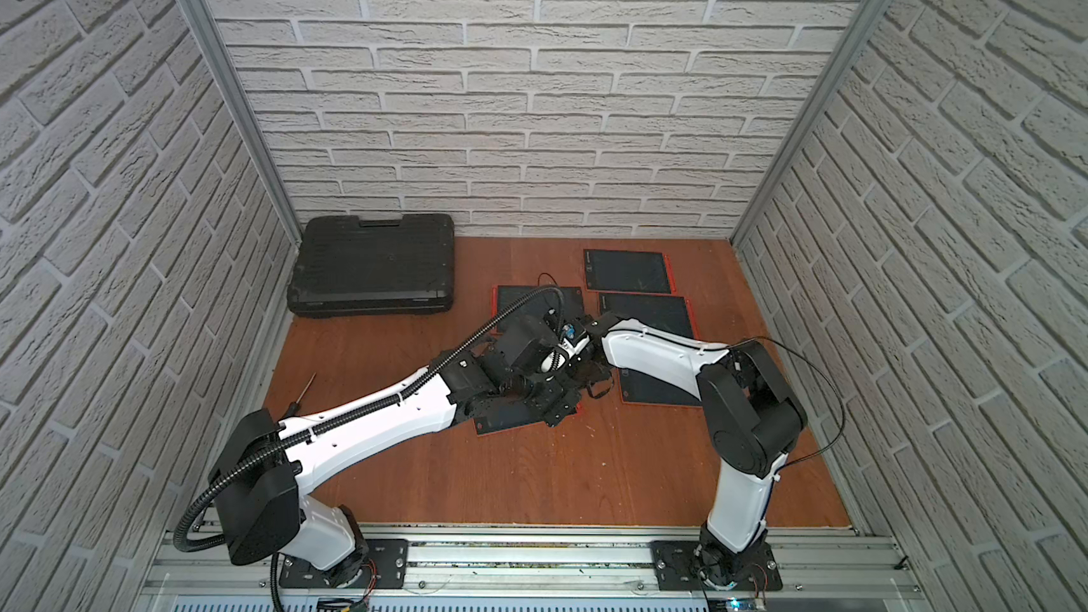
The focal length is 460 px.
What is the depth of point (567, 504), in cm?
82.0
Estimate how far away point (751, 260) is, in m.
1.227
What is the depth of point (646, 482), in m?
0.847
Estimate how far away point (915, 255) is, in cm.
73.5
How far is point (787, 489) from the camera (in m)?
0.840
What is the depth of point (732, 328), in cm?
106.1
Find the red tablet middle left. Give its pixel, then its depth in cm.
(544, 317), 81.4 cm
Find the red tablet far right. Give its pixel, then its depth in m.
(629, 271), 1.161 m
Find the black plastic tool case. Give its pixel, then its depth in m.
(343, 265), 1.069 m
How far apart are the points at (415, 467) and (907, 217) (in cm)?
94.6
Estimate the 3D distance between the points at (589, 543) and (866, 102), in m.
0.936
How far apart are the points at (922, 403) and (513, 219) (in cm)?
88.4
